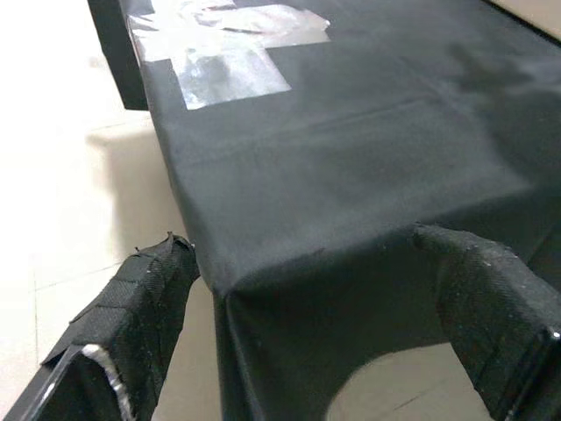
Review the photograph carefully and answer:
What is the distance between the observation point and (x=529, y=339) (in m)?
0.06

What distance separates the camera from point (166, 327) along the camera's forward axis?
82 millimetres

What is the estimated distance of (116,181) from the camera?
37.47 inches

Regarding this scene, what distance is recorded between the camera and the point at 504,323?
6.8 cm

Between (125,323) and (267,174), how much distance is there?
24.5 centimetres

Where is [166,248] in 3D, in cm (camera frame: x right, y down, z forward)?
(-3.0, 1.0, 9.1)

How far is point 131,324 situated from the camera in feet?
0.22

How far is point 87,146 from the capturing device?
3.288 feet

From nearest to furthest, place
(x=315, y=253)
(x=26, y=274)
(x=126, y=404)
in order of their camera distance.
(x=126, y=404) → (x=315, y=253) → (x=26, y=274)

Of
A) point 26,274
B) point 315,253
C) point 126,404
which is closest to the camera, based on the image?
point 126,404

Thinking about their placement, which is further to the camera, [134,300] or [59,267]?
[59,267]

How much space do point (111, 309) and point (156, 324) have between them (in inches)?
0.50

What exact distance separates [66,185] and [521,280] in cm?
106.4

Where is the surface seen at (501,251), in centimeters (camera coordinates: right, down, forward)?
(4.8, 0.9, 7.8)

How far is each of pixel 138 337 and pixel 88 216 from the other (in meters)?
0.95

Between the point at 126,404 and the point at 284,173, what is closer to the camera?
the point at 126,404

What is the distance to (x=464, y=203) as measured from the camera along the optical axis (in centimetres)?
28.6

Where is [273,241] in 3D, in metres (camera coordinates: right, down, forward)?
(-0.009, 0.022, 0.257)

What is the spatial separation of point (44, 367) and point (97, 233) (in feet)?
3.02

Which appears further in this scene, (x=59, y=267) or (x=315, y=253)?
(x=59, y=267)

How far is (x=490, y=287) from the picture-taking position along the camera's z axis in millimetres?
73

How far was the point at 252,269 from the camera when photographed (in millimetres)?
235

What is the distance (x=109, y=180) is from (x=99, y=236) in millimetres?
166
